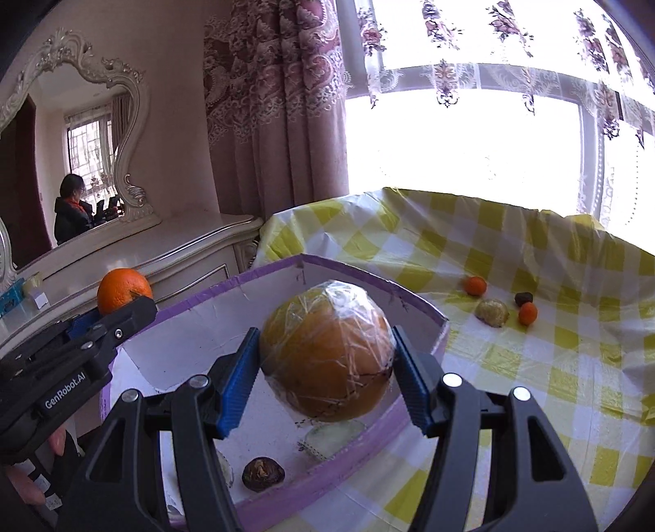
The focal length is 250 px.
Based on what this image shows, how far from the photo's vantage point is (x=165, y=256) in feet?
1.457

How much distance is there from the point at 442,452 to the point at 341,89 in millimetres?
630

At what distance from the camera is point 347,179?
552 millimetres

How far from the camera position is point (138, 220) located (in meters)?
0.704

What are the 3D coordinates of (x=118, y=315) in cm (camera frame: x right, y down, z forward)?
(-12.3, 2.7, 10.9)

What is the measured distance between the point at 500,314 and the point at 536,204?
25.6 centimetres

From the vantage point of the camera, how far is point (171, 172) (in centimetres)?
77.2

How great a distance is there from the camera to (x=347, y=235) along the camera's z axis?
466 mm

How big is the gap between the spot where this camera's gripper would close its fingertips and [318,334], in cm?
3.9

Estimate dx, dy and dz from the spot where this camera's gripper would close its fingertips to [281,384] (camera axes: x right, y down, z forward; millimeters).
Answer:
(-19, 8, -38)

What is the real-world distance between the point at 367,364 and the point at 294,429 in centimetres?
21.7

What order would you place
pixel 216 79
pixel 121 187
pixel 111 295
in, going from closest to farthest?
pixel 111 295, pixel 121 187, pixel 216 79

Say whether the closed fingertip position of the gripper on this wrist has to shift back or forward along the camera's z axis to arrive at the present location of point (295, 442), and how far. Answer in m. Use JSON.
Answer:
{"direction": "forward", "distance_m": 0.097}

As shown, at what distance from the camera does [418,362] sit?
0.279 feet

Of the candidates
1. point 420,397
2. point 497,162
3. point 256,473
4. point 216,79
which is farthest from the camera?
point 216,79

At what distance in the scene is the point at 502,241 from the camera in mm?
417

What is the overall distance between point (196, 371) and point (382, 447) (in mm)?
274

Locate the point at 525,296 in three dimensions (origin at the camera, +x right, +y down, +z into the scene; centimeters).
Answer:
(36.8, 4.8, 36.0)

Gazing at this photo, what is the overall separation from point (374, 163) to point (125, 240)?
2.702 ft

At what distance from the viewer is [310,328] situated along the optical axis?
0.094 meters

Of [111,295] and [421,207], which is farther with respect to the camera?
[421,207]

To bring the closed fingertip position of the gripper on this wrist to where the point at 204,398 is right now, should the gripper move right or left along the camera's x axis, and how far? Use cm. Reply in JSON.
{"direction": "left", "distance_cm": 4.1}

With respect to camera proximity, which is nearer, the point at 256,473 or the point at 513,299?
the point at 256,473

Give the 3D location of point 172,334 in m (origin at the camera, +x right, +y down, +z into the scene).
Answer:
(-0.204, 0.086, 0.282)

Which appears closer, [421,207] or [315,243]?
[315,243]

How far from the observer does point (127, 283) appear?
130 millimetres

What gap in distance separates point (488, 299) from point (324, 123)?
46.6 centimetres
